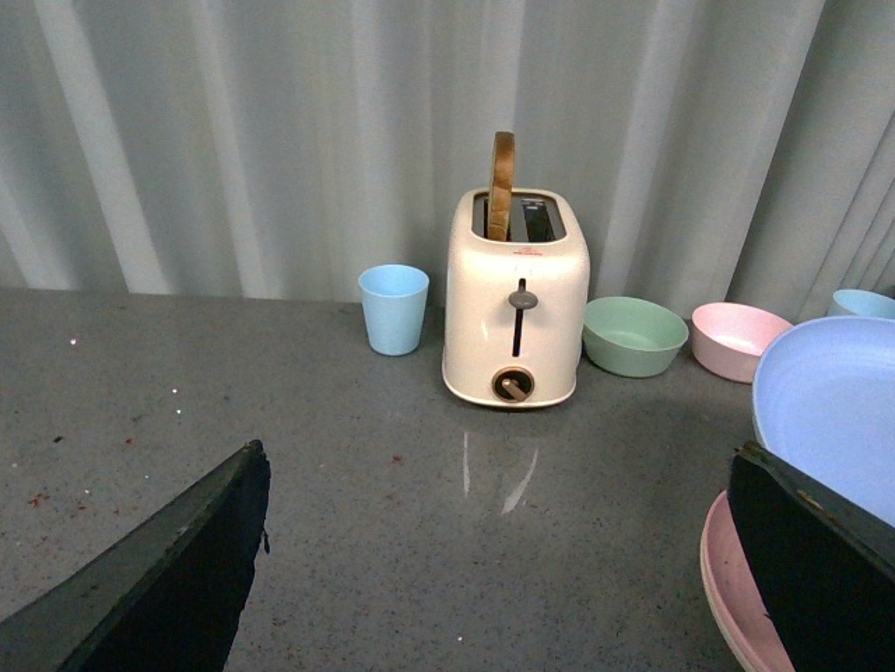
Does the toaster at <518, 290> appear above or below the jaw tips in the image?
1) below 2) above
2)
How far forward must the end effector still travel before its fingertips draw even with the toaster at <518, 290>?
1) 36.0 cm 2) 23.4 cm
1)
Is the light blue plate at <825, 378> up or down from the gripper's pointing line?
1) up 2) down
2)
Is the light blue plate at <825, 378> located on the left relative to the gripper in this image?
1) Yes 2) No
2)
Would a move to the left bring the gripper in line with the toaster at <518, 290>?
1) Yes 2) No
2)
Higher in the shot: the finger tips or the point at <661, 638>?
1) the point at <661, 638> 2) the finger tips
2)
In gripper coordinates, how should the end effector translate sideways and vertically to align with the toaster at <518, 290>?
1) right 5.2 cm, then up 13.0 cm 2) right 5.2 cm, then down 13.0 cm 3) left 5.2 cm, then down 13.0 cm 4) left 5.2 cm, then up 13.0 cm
2)
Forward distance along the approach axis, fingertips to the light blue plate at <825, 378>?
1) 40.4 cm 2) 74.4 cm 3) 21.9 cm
3)
